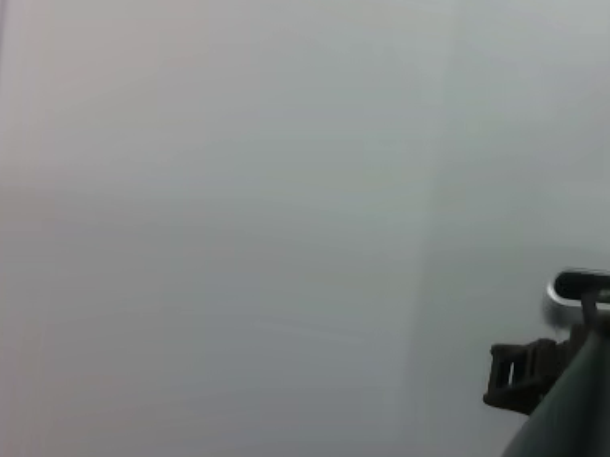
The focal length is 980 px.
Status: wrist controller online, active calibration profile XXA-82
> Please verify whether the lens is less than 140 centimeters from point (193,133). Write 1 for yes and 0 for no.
1
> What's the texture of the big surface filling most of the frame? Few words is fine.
Smooth and plain
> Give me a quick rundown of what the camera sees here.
Most of the view is a plain, pale grey surface with soft shading. At the lower right edge there are dark gripper parts, with a black and silvery rounded piece just above them.
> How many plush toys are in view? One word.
Zero
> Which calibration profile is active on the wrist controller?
The active calibration profile is XXA-82.
